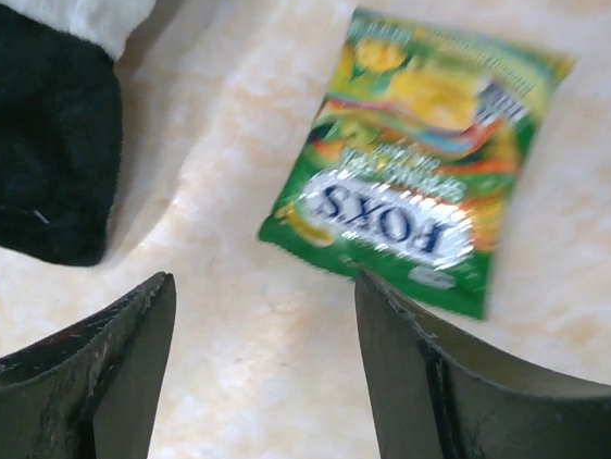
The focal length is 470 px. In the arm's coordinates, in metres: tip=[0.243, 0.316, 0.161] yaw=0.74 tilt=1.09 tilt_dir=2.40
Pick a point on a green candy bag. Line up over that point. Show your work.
Green candy bag: at (390, 206)
Where the gripper would land: (312, 299)
Offset right in the image ≈ 0.049 m
Offset up in the image ≈ 0.052 m
Image right, in the arm's axes = (cos(yaw), sin(yaw)) = (cos(0.74), sin(0.74)) = (0.738, 0.674)
Image up, in the arm's axes = (-sin(yaw), cos(yaw)) = (-0.674, 0.738)
Move = offset right × image right + offset up × image up = 0.049 × (0.738, 0.674) + 0.052 × (-0.674, 0.738) = (0.001, 0.071) m
New position = tip + move = (0.243, 0.316) + (0.001, 0.071) = (0.244, 0.387) m
Distance to move = √(0.001² + 0.071²) = 0.071 m
Already lined up (within 0.02 m)? 0.071 ≥ 0.02, so no
